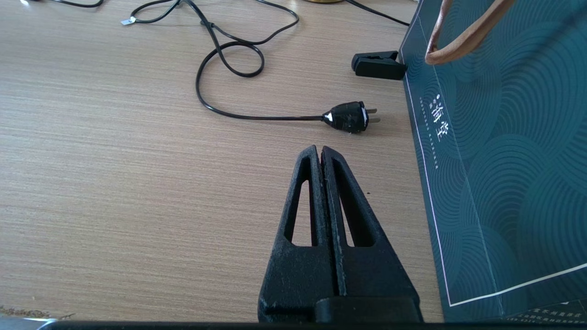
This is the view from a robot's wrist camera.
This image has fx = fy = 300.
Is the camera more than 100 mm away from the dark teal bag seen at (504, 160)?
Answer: yes
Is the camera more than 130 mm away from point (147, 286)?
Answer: yes
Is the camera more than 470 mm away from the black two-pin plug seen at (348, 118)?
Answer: no
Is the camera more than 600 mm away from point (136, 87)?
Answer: no
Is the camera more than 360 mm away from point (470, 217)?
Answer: no
